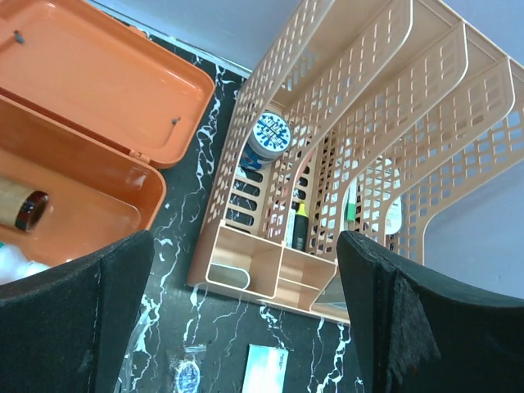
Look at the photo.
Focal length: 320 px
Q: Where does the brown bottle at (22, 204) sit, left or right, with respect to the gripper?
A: Going by the photo, left.
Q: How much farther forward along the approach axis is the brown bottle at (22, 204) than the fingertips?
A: Estimated 119 millimetres.
